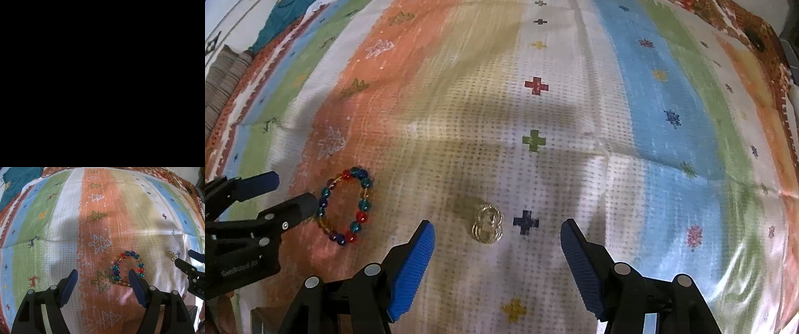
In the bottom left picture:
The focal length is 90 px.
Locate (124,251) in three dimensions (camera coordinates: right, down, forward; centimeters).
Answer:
(3.9, 0.2, 15.1)

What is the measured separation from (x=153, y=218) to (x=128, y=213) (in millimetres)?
66

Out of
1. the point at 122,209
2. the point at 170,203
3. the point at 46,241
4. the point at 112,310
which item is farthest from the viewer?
the point at 170,203

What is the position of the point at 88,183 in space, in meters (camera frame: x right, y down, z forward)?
(-0.048, -0.216, 0.216)

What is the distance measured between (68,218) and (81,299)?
15.8 cm

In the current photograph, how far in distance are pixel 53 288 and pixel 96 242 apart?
0.11 meters

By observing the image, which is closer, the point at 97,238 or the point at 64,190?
the point at 97,238

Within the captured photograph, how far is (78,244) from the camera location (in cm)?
14.9

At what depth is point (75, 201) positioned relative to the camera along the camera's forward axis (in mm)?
184

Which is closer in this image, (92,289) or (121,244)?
(92,289)

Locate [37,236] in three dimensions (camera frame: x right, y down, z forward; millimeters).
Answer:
(-139, -30, 145)

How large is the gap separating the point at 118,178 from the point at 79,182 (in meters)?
0.15

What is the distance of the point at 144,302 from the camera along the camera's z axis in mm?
61

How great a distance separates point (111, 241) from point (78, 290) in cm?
10.1

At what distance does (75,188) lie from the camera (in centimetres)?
20.4

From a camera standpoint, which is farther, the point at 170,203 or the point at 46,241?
the point at 170,203

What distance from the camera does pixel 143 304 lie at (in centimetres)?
6.2

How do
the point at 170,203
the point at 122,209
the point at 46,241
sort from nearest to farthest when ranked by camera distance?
the point at 46,241
the point at 122,209
the point at 170,203

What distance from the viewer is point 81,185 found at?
210 mm

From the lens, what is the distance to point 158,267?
0.14 meters

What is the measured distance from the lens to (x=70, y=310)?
0.11 metres

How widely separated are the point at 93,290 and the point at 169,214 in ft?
0.94

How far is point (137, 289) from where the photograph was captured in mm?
81
